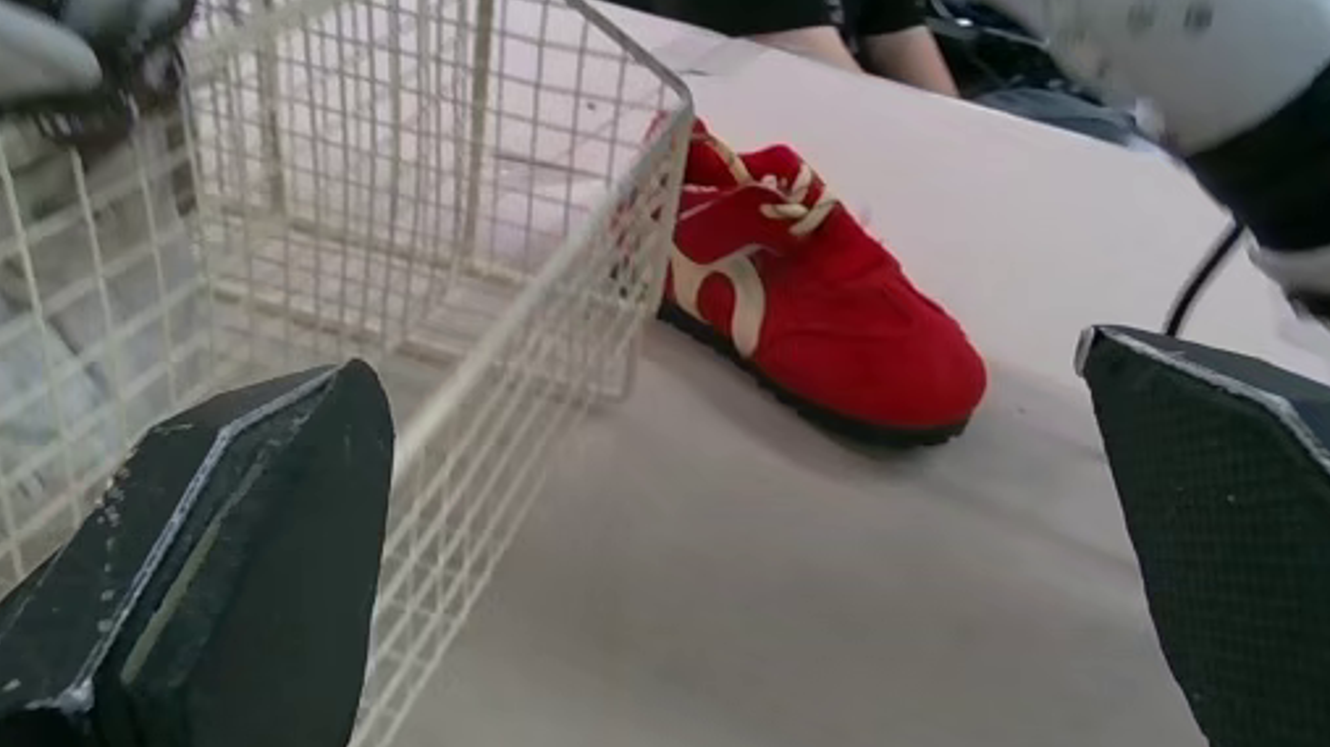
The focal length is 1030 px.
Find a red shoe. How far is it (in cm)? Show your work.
Position in the image: (777, 281)
Edge pixels: (760, 378), (861, 231)
Size in pixels = √((861 - 760)² + (378 - 231)²) = 178 px
Physical size ≈ 6.5 cm
Depth = focal length · physical size / size in pixels = 1030 · 6.5 / 178 = 37.6 cm
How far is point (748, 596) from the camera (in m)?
0.281
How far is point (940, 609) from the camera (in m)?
0.285
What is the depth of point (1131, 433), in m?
0.092
